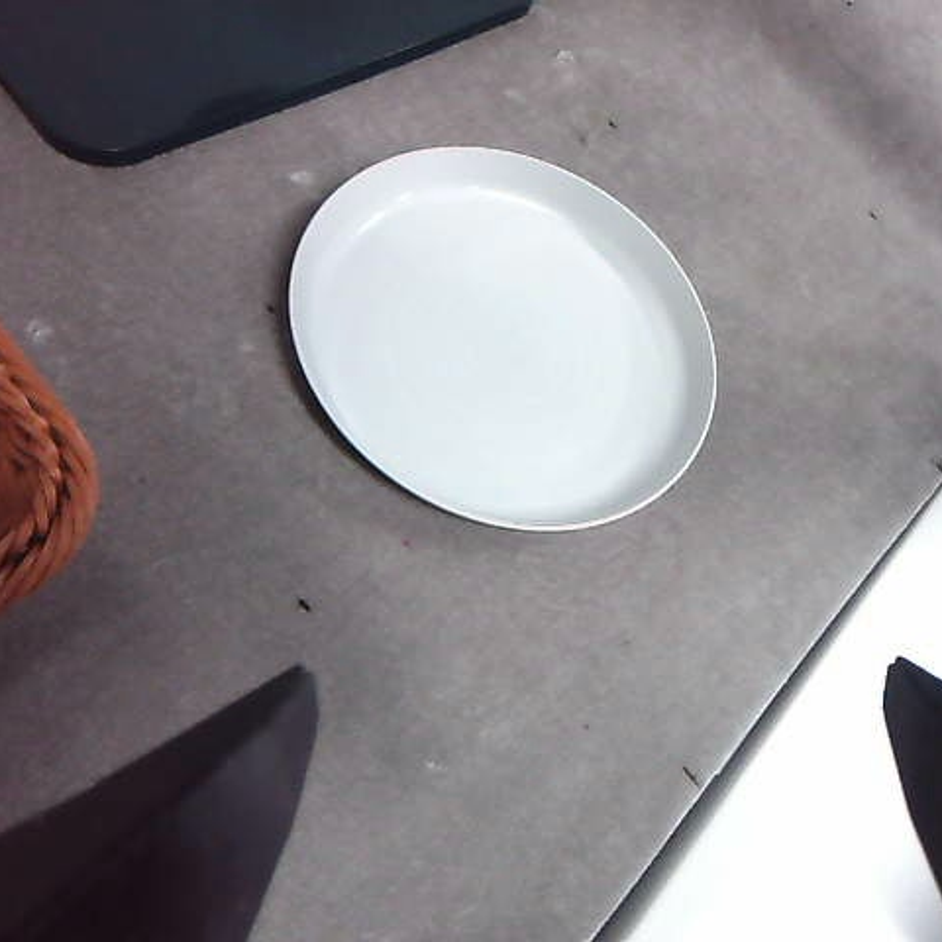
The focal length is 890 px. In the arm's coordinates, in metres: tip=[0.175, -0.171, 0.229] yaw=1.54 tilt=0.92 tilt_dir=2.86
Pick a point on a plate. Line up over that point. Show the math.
Plate: at (501, 334)
Where the gripper would land: (406, 864)
Offset right in the picture ~ 0.015 m
Offset up in the picture ~ 0.213 m
Picture right, in the arm's axes = (cos(yaw), sin(yaw)) = (cos(1.54), sin(1.54)) = (0.031, 1.000)
Picture up, in the arm's axes = (-sin(yaw), cos(yaw)) = (-1.000, 0.031)
Move = offset right * picture right + offset up * picture up = 0.015 * (0.031, 1.000) + 0.213 * (-1.000, 0.031) = (-0.213, 0.022) m
Target = tip + move = (0.175, -0.171) + (-0.213, 0.022) = (-0.038, -0.149) m
Length of the move = sqrt((-0.213)**2 + 0.022**2) = 0.214 m
Lined up to begin with (within 0.02 m)? 0.214 >= 0.02, so no
